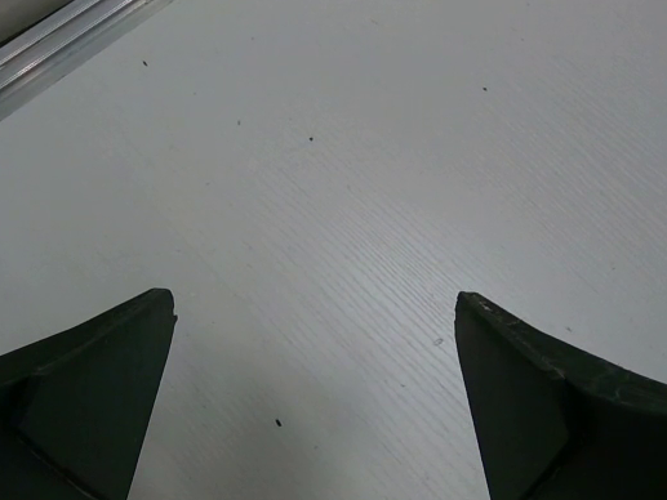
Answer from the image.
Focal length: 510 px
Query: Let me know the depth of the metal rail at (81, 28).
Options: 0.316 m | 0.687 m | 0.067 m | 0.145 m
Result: 0.316 m
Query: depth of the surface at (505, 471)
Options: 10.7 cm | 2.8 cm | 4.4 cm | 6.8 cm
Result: 10.7 cm
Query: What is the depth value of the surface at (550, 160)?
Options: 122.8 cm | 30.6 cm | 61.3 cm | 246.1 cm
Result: 30.6 cm
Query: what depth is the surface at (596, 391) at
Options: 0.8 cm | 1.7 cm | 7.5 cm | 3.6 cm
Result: 7.5 cm
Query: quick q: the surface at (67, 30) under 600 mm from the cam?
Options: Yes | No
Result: Yes
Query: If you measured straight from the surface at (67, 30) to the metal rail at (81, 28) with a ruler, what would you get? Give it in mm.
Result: 12 mm.
